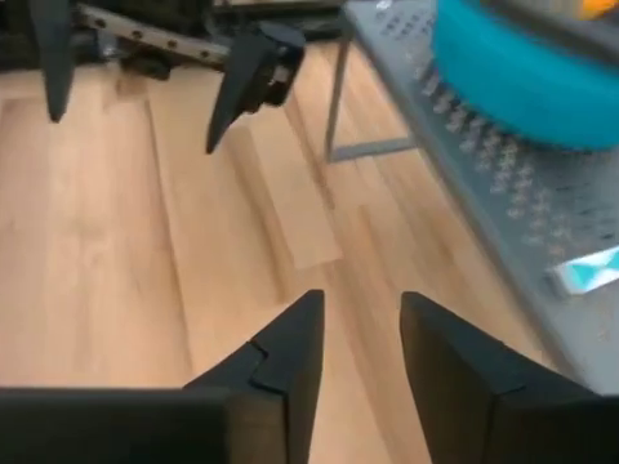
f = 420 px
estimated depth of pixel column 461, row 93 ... 22.5 centimeters
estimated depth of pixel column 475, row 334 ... 7.7 centimeters
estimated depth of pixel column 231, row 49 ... 25.4 centimeters
